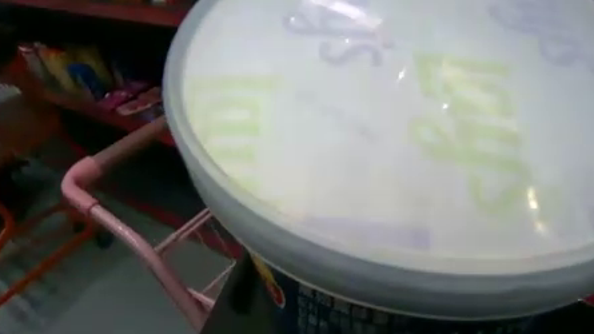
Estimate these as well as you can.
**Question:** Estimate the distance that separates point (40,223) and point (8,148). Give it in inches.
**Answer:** 18.7 in

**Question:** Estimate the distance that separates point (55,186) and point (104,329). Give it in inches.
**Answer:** 38.0 in

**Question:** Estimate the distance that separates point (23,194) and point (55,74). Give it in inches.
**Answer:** 27.5 in

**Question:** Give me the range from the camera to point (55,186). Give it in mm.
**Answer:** 2248 mm

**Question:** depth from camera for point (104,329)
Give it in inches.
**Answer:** 61.8 in

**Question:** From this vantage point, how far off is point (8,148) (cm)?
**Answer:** 170.0 cm

